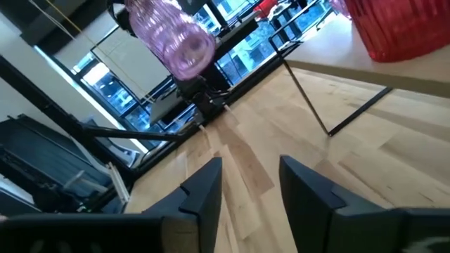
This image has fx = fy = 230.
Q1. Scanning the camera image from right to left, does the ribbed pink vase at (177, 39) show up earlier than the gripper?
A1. No

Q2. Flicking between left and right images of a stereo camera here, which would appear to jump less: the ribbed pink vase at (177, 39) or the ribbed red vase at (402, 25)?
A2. The ribbed pink vase

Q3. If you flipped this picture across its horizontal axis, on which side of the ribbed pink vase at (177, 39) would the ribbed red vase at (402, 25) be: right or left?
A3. Right

